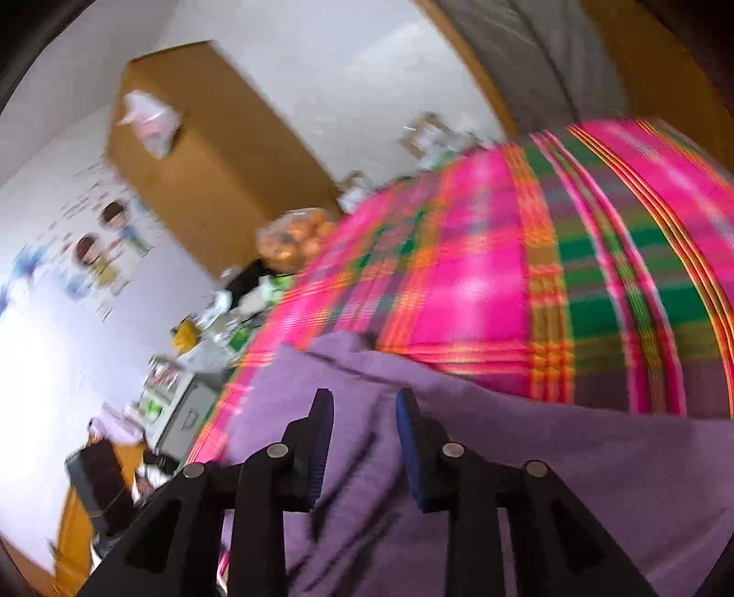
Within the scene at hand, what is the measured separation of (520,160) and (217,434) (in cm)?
60.2

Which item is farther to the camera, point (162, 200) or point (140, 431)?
point (162, 200)

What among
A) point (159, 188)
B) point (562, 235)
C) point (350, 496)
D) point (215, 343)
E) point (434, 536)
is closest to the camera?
point (434, 536)

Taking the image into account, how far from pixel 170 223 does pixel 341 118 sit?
3.820 feet

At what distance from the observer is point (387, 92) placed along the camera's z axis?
38.47 inches

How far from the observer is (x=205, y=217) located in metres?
1.208

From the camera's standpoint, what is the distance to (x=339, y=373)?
205 mm

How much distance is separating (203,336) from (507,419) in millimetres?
992

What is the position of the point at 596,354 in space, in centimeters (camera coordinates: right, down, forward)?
(13.6, 1.9, 12.2)

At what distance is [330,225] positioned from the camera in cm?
93.2

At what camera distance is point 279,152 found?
117.8 cm

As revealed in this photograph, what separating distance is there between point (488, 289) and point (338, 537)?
20.9 cm

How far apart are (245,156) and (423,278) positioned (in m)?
1.178

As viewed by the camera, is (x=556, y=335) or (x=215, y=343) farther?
(x=215, y=343)

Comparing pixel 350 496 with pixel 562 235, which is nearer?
pixel 350 496

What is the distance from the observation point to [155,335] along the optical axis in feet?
4.338

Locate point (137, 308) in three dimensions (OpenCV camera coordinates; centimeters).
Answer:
(-132.5, -8.4, 124.7)

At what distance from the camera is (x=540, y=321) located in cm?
16.3

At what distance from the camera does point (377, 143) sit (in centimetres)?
121.7

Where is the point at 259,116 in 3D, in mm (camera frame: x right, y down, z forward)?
(-540, -1058, 1087)

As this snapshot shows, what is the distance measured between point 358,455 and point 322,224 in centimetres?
90.6

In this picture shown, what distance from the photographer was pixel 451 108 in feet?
3.093

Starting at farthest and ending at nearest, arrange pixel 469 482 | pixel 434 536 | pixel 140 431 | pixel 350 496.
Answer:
pixel 140 431 > pixel 350 496 > pixel 434 536 > pixel 469 482
